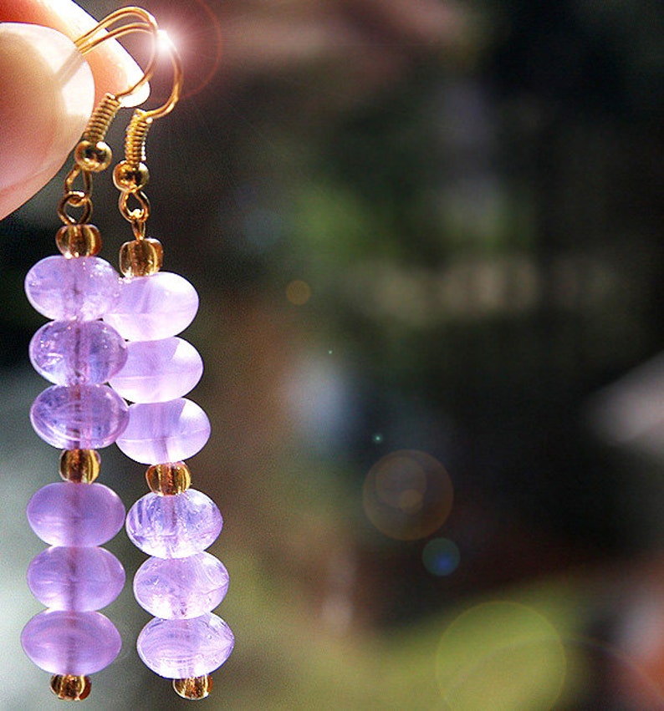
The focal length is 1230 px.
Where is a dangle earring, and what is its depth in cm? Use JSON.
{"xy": [76, 418], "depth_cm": 11.5}
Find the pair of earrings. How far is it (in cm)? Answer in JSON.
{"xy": [96, 413], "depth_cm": 11.5}
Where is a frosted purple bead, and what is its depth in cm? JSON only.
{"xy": [70, 642], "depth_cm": 11.7}
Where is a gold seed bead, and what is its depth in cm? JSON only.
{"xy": [79, 240], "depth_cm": 11.8}
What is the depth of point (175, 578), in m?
0.120
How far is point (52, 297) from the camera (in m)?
0.116
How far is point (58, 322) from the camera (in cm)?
11.7
